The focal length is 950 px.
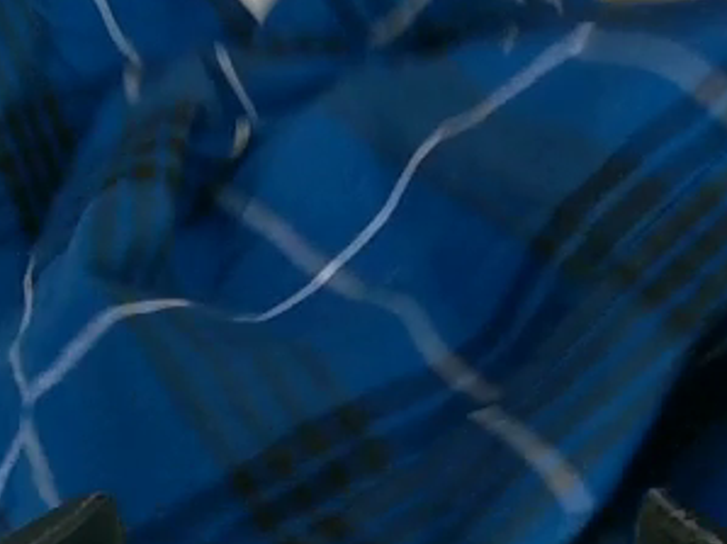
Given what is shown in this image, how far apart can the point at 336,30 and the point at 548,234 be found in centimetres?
11.0

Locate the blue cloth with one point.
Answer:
(375, 418)

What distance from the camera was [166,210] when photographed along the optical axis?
26.0cm

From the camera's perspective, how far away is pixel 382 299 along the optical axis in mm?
251

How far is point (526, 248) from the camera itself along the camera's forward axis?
0.247 m

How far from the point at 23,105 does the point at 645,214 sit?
0.656 feet

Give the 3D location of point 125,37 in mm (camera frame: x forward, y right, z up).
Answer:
(336, -82, 79)

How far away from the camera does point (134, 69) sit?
0.327 metres

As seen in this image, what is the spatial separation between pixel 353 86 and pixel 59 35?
0.111 meters

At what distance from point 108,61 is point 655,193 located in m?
0.191

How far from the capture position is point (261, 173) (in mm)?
275

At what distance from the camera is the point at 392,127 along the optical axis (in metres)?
0.272

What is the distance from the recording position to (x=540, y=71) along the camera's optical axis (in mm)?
265

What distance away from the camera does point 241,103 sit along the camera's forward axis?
293 millimetres

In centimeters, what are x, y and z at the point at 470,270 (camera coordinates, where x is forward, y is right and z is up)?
(25.0, 2.8, 0.0)
